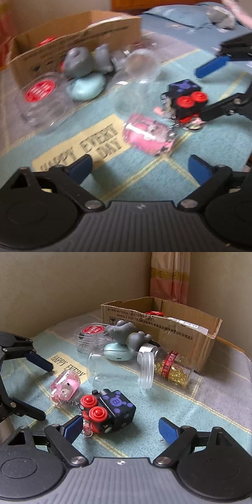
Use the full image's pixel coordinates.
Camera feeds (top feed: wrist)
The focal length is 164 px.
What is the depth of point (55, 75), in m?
0.20
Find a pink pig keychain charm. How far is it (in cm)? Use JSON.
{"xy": [148, 133], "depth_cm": 15.1}
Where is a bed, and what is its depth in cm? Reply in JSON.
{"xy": [186, 21], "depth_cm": 85.5}
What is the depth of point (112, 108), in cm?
21.3
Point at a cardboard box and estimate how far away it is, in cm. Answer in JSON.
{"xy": [73, 42], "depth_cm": 22.0}
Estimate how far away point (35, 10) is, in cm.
70.1
